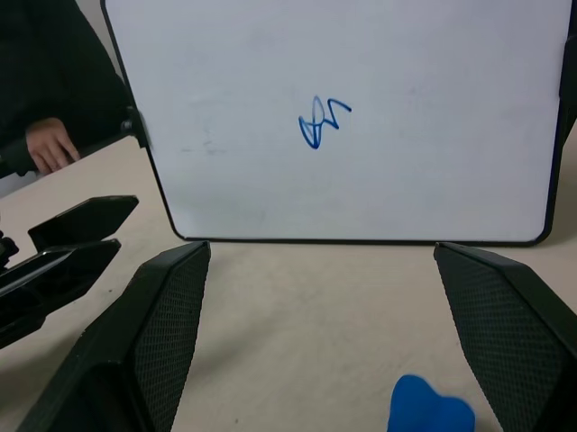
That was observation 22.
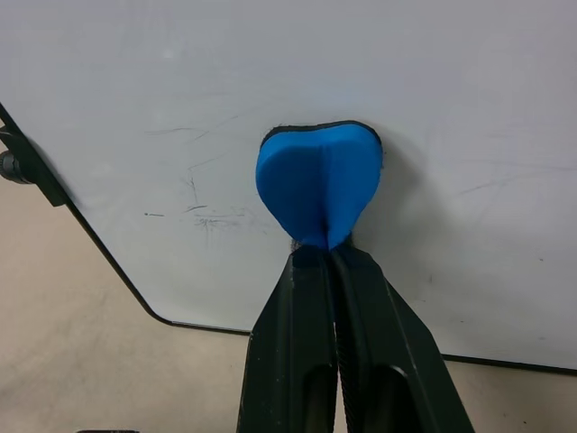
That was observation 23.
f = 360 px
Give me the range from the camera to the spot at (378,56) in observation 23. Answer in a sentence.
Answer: The distance between the lens and the spot at (378,56) in observation 23 is 0.074 meters.
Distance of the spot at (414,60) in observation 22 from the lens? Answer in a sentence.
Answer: The z-distance from the camera to the spot at (414,60) in observation 22 is 0.203 meters.
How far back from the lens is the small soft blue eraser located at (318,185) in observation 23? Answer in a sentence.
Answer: The range from the camera to the small soft blue eraser located at (318,185) in observation 23 is 0.080 meters.
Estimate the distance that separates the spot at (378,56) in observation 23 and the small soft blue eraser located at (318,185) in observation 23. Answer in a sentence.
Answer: Between the spot at (378,56) in observation 23 and the small soft blue eraser located at (318,185) in observation 23, the distance is 0.030 meters.
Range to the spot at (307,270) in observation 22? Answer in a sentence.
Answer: The distance from the camera to the spot at (307,270) in observation 22 is 0.259 meters.
